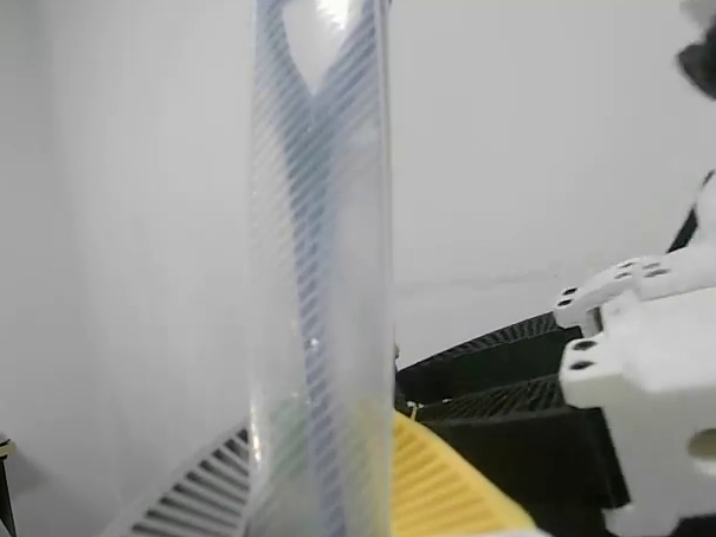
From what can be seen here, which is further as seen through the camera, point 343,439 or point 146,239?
point 146,239

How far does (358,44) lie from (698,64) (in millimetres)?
79

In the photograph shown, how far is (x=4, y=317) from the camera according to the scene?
4.241ft

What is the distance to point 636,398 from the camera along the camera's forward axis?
0.331 ft

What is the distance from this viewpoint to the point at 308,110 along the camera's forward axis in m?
0.116

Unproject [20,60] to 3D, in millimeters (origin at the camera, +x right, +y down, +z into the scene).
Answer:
(-772, -475, 1210)

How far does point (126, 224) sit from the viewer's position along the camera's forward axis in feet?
4.063

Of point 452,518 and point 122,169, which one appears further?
point 122,169

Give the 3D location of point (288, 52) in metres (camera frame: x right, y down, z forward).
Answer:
(-0.015, -0.047, 0.117)

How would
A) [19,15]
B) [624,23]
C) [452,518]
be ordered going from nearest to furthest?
[452,518] → [624,23] → [19,15]

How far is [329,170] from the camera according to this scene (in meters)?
0.117

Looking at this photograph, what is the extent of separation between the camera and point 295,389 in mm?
116

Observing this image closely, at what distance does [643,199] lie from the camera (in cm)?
63.6

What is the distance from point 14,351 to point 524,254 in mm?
1244

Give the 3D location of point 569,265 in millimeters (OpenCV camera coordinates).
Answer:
(269, -4, 693)

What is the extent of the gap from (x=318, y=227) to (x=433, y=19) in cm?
73.1

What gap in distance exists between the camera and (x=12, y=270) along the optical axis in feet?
4.210

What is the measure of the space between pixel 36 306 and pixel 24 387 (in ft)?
0.688

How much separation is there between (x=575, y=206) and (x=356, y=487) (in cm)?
64.0

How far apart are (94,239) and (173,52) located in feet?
1.700

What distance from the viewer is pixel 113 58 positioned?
1.150 meters

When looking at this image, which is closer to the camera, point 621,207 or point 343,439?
point 343,439

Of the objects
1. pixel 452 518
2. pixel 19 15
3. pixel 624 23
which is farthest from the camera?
pixel 19 15
